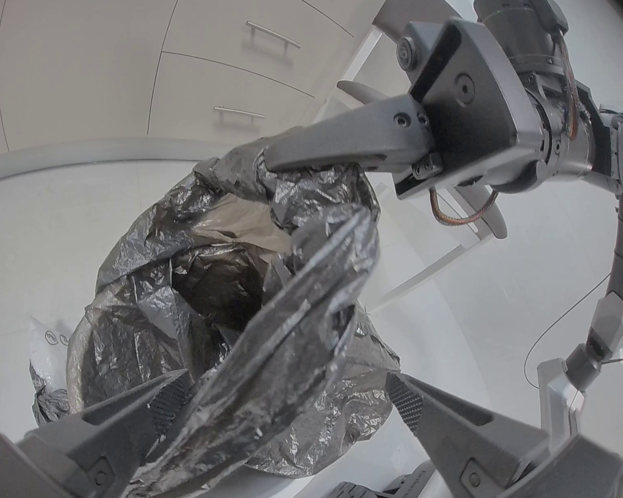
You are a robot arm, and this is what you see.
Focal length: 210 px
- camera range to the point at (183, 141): 506 millimetres
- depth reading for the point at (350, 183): 94 millimetres
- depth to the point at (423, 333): 788 millimetres
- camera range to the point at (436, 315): 948 millimetres
